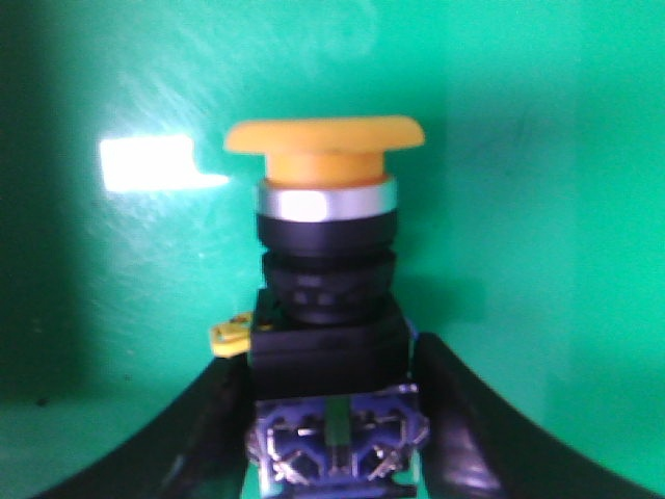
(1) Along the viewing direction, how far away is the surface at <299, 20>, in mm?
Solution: 119
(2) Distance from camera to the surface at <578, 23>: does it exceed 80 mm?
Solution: yes
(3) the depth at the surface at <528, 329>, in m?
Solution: 0.139
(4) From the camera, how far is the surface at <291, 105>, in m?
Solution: 0.122
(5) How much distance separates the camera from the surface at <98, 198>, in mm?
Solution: 121
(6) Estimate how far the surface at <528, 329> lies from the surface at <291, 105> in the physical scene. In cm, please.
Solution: 8.6
